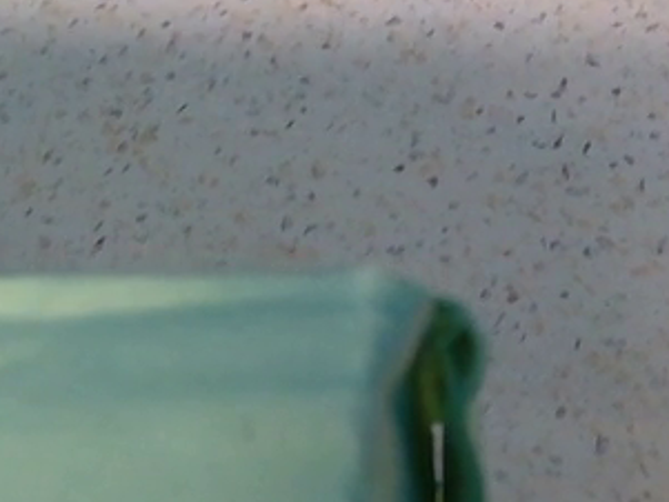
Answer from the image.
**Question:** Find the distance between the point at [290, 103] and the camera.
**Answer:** 21.1 centimetres.

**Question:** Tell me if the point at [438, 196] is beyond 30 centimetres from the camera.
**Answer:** Nope.

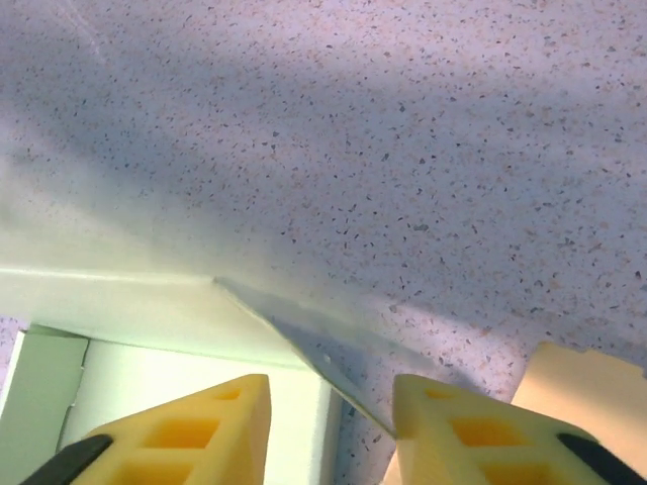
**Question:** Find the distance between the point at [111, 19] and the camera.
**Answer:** 32.5 centimetres.

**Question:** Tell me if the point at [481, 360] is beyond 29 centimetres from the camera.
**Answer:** Nope.

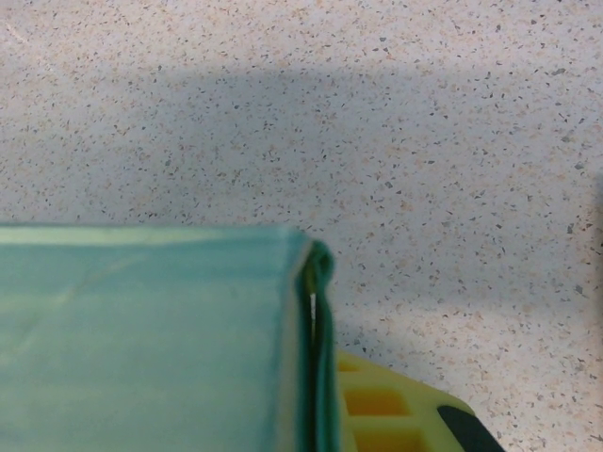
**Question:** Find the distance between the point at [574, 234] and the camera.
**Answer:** 19.3 centimetres.

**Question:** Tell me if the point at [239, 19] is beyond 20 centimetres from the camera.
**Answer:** Yep.

